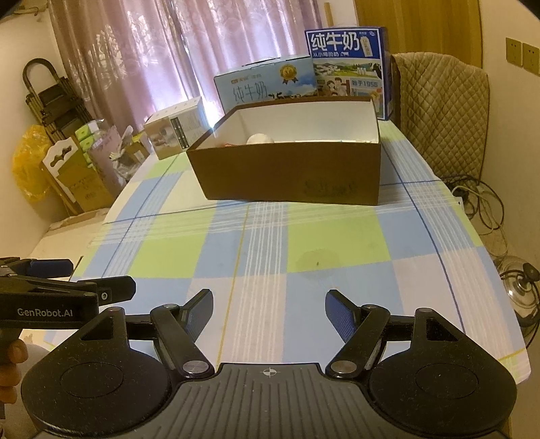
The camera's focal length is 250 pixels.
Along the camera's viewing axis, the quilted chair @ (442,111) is 25 in out.
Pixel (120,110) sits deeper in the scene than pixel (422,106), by 34 in.
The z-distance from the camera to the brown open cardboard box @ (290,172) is 16 in.
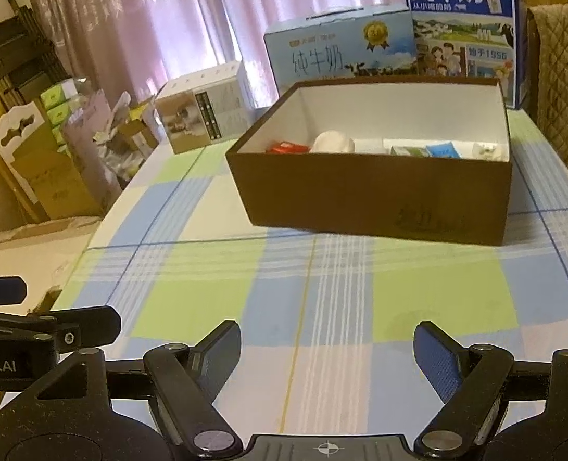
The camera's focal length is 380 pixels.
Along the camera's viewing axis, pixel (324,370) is 14 in out.
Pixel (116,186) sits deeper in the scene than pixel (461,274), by 41 in.
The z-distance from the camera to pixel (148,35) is 62 in.
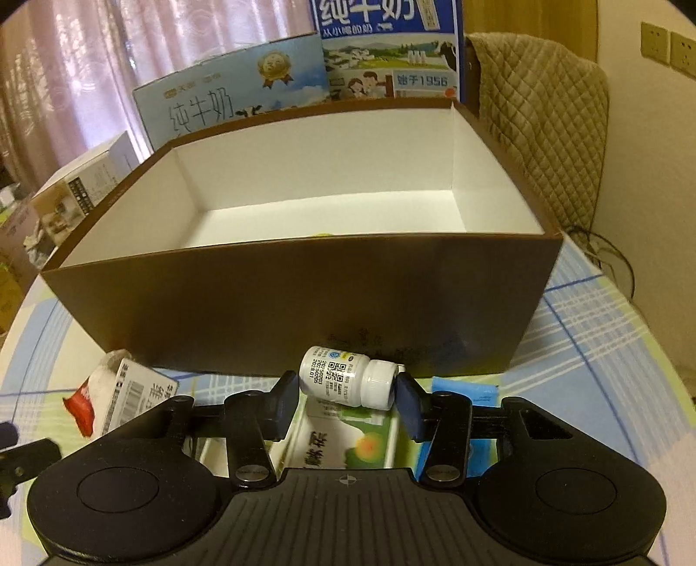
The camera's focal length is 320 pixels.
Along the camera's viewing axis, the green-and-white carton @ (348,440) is 6 in out.
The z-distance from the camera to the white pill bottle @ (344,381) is 5 in.
